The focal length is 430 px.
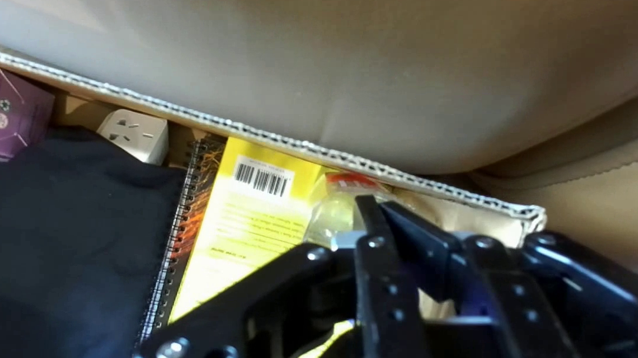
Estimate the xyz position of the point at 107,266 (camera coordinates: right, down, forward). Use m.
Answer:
(-0.170, 0.070, 0.340)

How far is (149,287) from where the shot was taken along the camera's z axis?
33.7cm

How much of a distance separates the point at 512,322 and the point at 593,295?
0.032m

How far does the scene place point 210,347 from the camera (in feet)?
0.282

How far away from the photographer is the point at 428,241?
0.131m

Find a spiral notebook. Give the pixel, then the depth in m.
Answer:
(170,244), 0.331 m

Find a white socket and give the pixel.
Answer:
[135, 134]

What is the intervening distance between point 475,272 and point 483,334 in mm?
22

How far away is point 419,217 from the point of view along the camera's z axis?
0.492 ft

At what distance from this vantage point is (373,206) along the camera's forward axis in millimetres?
159

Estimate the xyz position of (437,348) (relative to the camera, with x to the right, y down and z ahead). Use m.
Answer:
(0.024, 0.035, 0.089)

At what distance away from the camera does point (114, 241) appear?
0.343 metres

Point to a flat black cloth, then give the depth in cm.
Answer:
(62, 238), 34.3 cm

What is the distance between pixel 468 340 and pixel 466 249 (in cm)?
3.4

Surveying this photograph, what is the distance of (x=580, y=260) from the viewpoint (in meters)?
0.116

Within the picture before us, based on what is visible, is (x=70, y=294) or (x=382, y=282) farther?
(x=70, y=294)

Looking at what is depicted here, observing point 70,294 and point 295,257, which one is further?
point 70,294

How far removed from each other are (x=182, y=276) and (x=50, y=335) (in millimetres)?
125

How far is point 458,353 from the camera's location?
0.088m

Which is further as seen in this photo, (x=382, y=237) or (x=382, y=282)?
(x=382, y=237)
